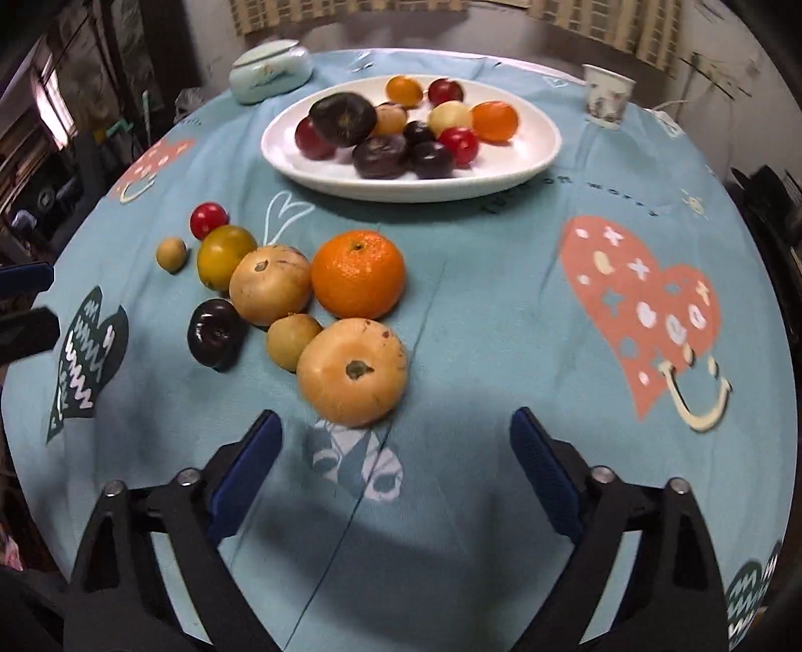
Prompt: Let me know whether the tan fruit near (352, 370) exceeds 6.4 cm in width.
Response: no

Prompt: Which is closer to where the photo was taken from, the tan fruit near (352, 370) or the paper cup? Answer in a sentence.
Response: Comparing the tan fruit near (352, 370) with the paper cup, the nearer to the camera is the tan fruit.

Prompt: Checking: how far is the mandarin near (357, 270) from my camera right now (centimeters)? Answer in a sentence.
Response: The distance between the lens and the mandarin near (357, 270) is 13.1 cm.

